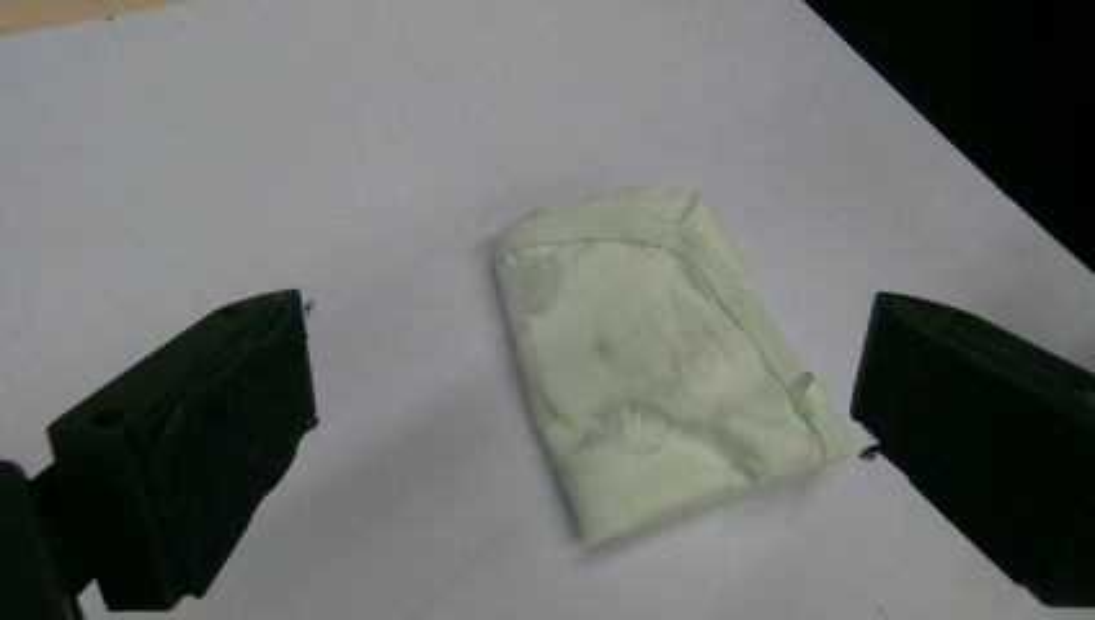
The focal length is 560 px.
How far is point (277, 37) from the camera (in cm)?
25.2
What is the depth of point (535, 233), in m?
0.218
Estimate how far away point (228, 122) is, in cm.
22.6
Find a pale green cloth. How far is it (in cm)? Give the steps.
Pixel: (683, 412)
Edges: (609, 194), (720, 503)
Span in the image = √((720 − 609)² + (503 − 194)²) = 328 px
Actual span ≈ 12.7 cm
Distance from the camera = focal length × actual span / span in the image = 560 × 12.7 / 328 = 21.7 cm
